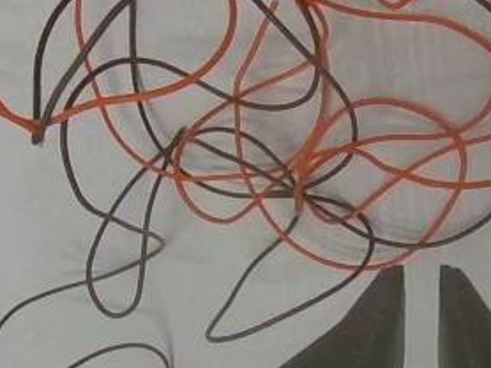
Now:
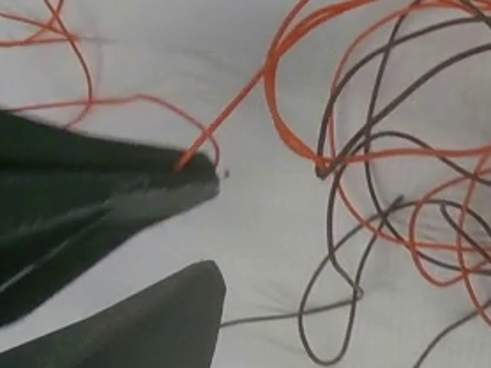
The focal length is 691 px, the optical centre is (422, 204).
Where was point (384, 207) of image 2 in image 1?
[165, 144]
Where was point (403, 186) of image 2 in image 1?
[181, 117]
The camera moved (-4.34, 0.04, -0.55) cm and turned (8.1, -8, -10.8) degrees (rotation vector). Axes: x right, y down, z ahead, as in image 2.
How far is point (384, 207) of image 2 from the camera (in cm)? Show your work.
Same point in image 1: (165, 144)
Lens distortion: small
Without the rotation = (165, 144) rotated by (-8.1, 8, 10.8) degrees = (277, 206)
Parallax in x = 277 − 384 = -107 px
Pixels from centre = 277 − 422 = -145 px
Depth = (focal length × move right − pixels from centre × move ahead) ÷ parallax = (691 × (-4.34) − (-145) × (-0.55)) ÷ (-107) = (-2998.94 − 79.75) ÷ (-107) = -3078.69 ÷ (-107) = 28.8 cm
